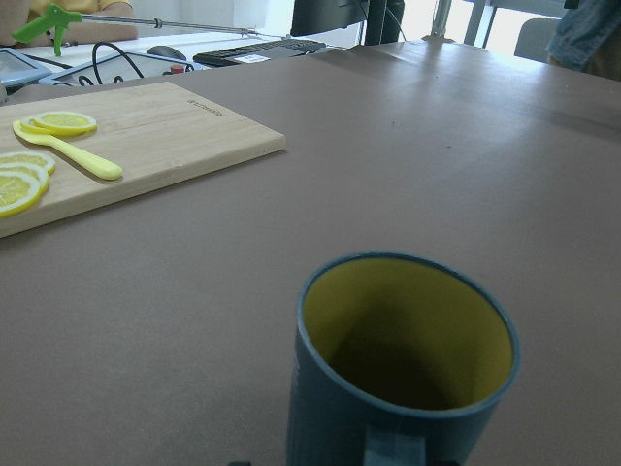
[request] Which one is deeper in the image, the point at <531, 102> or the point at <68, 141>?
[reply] point at <531, 102>
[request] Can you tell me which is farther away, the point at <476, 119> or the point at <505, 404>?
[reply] point at <476, 119>
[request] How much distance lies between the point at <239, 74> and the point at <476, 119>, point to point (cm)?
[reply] 39.9
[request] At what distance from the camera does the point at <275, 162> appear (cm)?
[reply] 49.1
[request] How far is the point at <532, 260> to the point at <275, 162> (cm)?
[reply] 27.0
